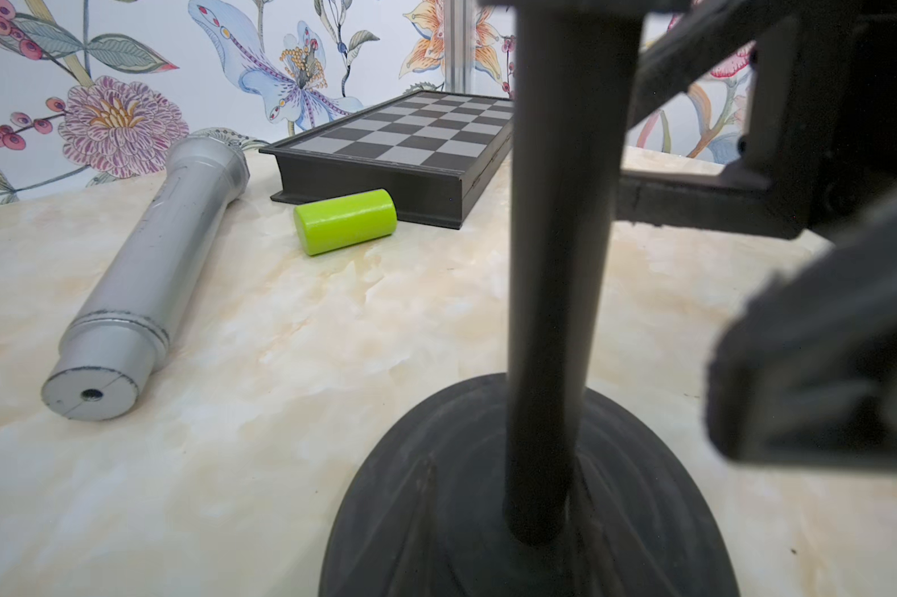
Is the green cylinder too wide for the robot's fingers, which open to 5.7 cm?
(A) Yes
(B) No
(B) No

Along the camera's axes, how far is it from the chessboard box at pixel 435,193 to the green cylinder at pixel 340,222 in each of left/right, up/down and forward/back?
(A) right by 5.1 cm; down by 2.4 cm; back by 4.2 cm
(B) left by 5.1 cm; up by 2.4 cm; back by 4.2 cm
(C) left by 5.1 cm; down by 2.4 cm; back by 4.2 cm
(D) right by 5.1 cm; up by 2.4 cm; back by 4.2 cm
(C) left by 5.1 cm; down by 2.4 cm; back by 4.2 cm

